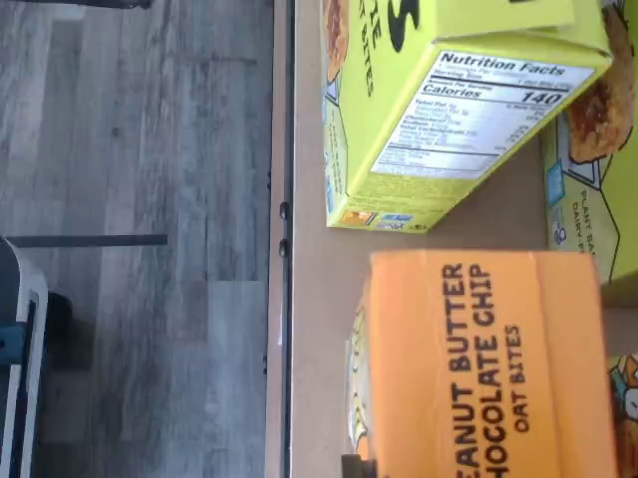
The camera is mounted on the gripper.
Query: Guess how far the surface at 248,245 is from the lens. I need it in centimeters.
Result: It's about 102.0cm away.
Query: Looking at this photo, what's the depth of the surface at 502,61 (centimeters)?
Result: Close to 15.0cm.
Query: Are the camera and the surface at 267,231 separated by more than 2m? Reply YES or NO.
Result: NO.
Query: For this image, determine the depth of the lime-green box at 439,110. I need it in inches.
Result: The camera is 6.8in from the lime-green box at 439,110.
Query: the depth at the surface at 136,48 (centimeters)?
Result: 110.7cm, roughly.
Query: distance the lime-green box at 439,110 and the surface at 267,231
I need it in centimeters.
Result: It's about 86.7cm.
